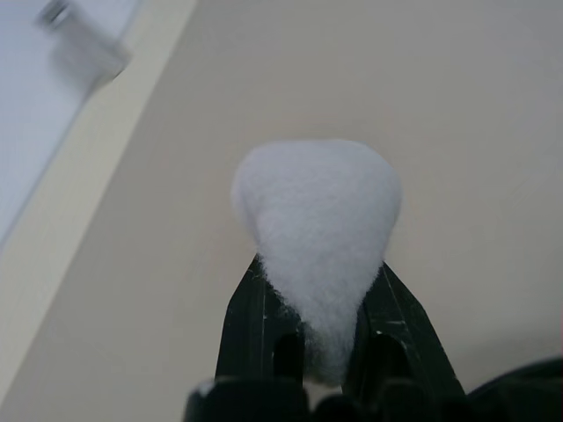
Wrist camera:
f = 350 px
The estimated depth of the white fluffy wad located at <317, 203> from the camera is 67 mm.
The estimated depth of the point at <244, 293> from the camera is 64 mm.
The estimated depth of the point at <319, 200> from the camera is 68 mm.
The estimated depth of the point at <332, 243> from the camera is 66 mm.
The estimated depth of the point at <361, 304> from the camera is 65 mm.
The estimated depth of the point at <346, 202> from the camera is 69 mm.
